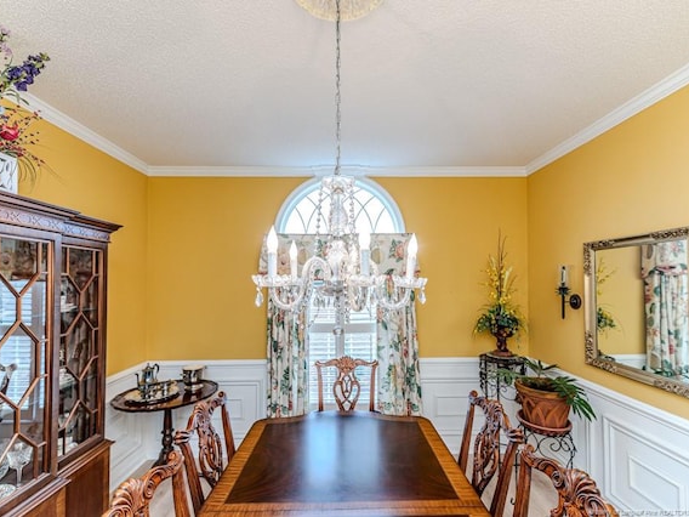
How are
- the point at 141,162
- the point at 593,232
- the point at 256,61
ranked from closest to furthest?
the point at 256,61, the point at 593,232, the point at 141,162

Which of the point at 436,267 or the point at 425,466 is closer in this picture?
the point at 425,466

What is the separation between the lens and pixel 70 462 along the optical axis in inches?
71.6

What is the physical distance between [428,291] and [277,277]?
2.35m

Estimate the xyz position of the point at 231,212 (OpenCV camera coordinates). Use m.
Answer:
(-1.13, -0.45, 3.42)

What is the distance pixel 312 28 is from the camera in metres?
1.54

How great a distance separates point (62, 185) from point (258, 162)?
1515 mm

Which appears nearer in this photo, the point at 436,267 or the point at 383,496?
the point at 383,496

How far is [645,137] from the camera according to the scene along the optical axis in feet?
7.26

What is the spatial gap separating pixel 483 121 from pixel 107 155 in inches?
115

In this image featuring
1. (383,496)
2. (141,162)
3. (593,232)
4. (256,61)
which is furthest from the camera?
(141,162)

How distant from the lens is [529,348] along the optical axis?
3.48 m

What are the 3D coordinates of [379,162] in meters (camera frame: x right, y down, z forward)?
(0.32, -0.91, 3.29)

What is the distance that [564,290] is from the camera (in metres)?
2.91

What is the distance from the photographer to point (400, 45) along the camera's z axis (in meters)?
1.65

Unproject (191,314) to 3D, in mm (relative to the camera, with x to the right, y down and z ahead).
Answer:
(-1511, 553, 3360)

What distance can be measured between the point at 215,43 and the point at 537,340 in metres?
3.47

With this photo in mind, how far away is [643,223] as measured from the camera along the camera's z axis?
2.23m

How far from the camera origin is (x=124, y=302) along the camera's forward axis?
2951 mm

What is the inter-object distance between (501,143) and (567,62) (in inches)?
43.4

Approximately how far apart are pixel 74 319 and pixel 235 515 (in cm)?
145

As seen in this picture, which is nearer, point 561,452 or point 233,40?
point 233,40

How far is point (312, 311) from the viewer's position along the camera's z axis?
11.4ft
